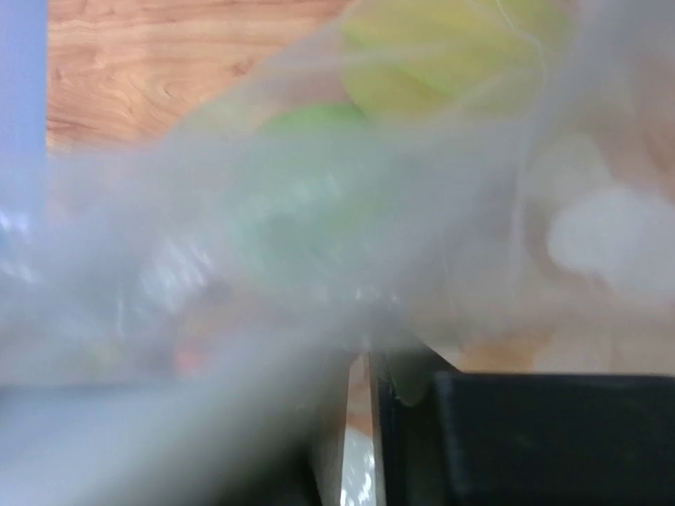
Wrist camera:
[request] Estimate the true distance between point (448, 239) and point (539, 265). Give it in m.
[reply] Somewhere around 0.038 m.
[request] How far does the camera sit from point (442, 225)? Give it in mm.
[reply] It's 189 mm away.
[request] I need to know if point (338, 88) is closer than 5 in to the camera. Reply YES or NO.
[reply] NO
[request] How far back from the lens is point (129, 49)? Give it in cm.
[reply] Approximately 37.0 cm.
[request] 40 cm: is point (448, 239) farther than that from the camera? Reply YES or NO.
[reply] NO
